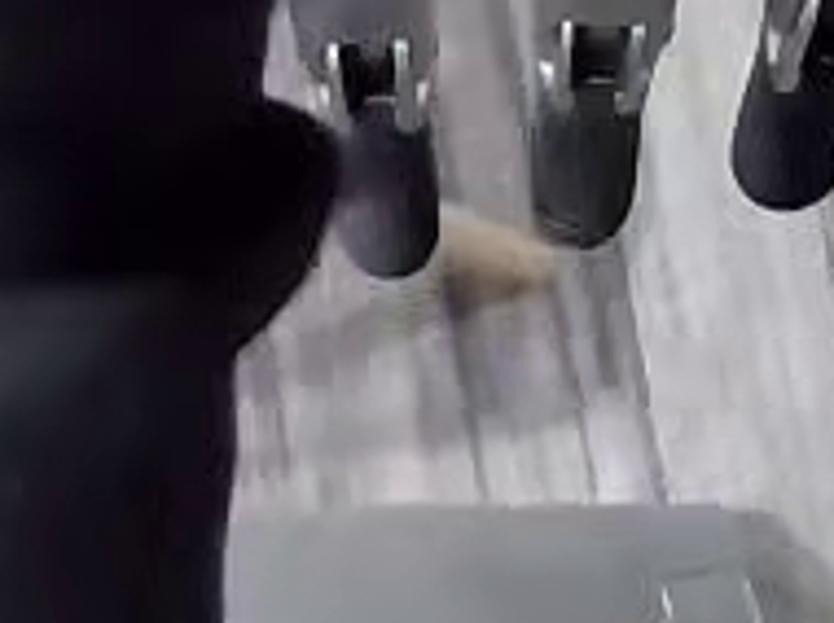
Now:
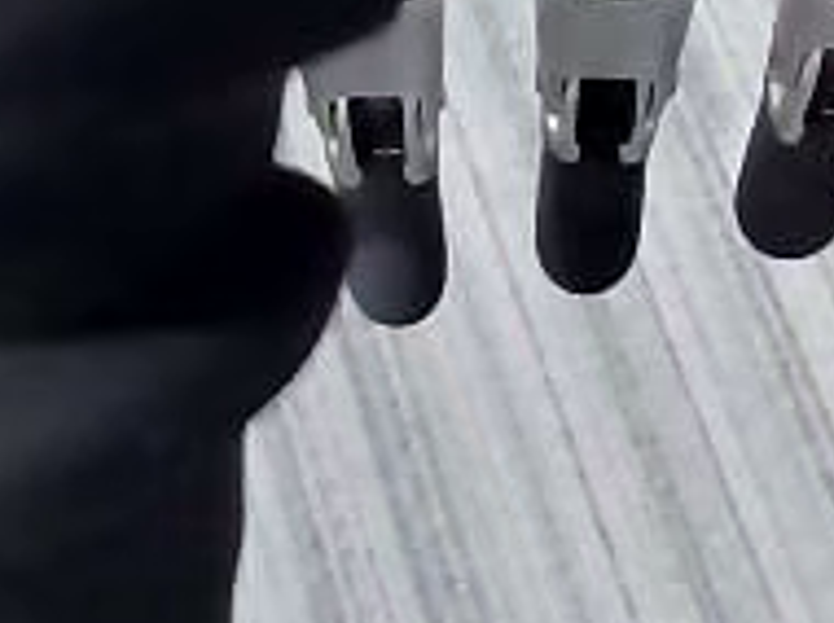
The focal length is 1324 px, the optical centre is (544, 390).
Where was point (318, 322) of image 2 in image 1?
on the gripper
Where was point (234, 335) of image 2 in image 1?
on the gripper
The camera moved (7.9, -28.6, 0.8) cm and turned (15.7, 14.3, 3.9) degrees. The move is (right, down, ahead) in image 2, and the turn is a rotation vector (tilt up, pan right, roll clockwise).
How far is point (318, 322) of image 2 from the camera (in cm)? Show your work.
Same point in image 1: it moves with the camera, so can't triangulate
Depth: about 6.9 cm
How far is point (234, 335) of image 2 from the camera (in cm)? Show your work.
Same point in image 1: it moves with the camera, so can't triangulate
Depth: about 6.3 cm
